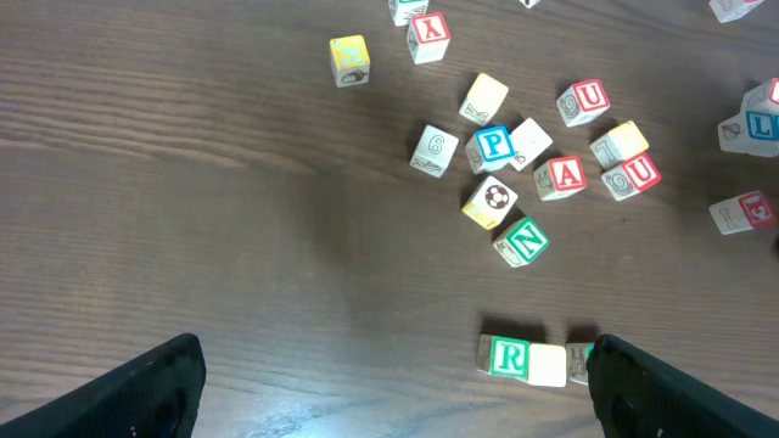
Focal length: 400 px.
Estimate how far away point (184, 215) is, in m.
0.323
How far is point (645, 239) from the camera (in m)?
0.369
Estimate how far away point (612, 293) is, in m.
0.353
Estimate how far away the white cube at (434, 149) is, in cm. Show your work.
Physical size: about 3.8 cm
Edges: (425, 172), (443, 131)
Size in the image = sqrt((443 - 425)^2 + (172 - 131)^2) = 45 px
Distance = focal length * physical size / size in the image = 400 * 3.8 / 45 = 33.8 cm
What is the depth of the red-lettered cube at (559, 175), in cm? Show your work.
Physical size: about 3.5 cm
Edges: (554, 158), (565, 197)
Size in the image = sqrt((565 - 554)^2 + (197 - 158)^2) = 41 px
Distance = focal length * physical size / size in the image = 400 * 3.5 / 41 = 34.1 cm
